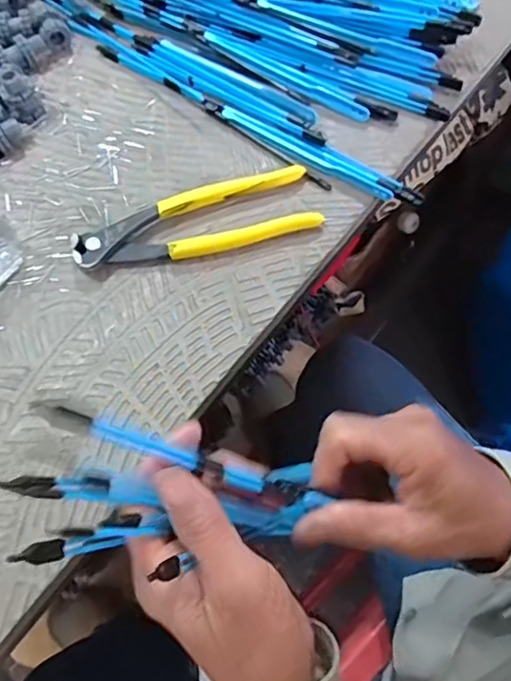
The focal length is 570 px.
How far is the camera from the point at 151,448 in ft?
0.787

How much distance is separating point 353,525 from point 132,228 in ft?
0.796

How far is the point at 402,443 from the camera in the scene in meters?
0.265

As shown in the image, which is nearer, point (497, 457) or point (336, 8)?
point (497, 457)

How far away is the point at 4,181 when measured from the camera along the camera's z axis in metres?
0.428

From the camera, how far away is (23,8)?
472 millimetres

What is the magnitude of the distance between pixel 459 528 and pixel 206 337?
0.624 feet

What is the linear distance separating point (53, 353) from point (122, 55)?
25.1cm

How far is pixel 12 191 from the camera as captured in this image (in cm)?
42.4

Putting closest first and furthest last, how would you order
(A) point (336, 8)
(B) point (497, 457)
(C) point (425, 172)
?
(B) point (497, 457) → (A) point (336, 8) → (C) point (425, 172)

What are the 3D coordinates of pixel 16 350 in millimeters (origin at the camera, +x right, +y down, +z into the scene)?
(-153, 6, 380)

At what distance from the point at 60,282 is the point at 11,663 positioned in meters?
0.743

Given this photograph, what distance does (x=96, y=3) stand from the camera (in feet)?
1.554

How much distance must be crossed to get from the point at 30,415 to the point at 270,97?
281mm

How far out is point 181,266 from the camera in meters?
0.396

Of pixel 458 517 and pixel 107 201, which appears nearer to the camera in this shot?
pixel 458 517

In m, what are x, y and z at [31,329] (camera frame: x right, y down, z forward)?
(-0.145, -0.008, 0.384)

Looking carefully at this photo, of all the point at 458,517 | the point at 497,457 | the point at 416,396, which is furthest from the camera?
the point at 416,396

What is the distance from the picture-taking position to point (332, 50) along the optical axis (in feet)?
1.401

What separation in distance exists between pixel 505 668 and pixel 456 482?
0.134 m

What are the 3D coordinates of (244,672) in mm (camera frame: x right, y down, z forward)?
(-3, 133, 235)

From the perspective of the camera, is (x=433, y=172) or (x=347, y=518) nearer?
(x=347, y=518)

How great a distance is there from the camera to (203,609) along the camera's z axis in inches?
9.47
